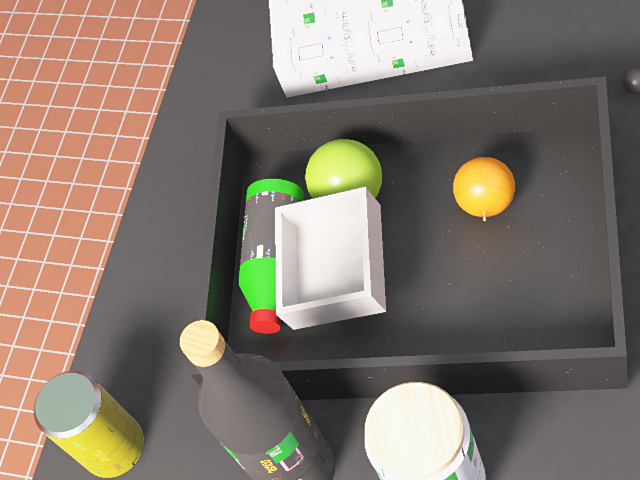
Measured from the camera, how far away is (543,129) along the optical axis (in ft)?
4.21

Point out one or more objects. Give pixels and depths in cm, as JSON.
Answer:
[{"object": "bottle", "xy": [255, 411], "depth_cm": 97.8}, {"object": "tray", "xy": [329, 259], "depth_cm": 120.3}]

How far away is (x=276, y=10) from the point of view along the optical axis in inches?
54.08

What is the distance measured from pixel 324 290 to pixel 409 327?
0.307 feet

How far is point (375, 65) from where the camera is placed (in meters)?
1.35

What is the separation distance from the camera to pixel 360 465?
3.791ft

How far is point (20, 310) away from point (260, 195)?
1.14 m

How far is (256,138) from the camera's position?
1326 millimetres

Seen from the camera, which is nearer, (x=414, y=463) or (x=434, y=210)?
(x=414, y=463)

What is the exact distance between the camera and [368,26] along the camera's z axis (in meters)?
1.33

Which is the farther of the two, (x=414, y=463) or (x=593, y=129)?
(x=593, y=129)

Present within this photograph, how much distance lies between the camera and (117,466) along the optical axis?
1185 millimetres

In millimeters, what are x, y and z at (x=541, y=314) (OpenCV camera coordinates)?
(214, 72, 1185)

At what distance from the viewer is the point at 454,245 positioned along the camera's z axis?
4.076 ft

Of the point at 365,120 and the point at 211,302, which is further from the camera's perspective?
the point at 365,120

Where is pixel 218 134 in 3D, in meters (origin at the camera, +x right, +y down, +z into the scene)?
(-0.106, -0.111, 1.287)

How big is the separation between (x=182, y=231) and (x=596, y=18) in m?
0.51

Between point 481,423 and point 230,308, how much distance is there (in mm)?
288
